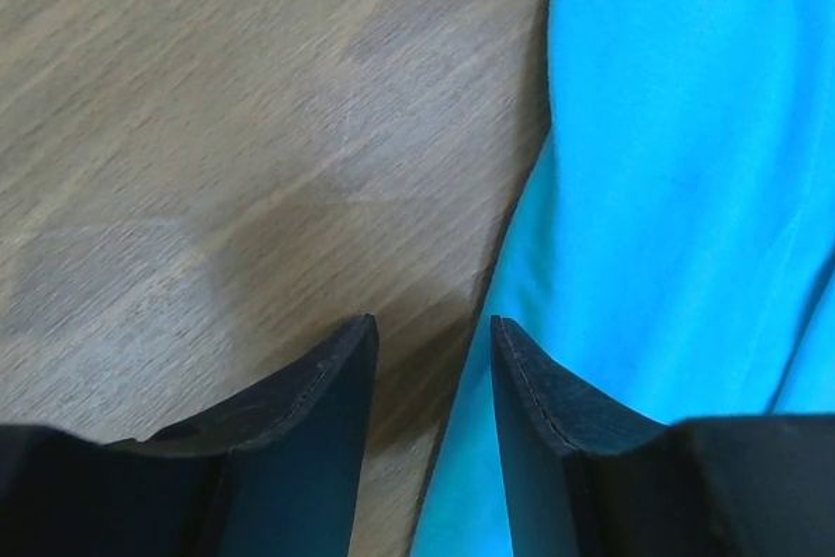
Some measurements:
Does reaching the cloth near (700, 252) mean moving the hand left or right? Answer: right
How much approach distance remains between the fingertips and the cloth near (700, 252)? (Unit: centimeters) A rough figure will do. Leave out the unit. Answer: 3
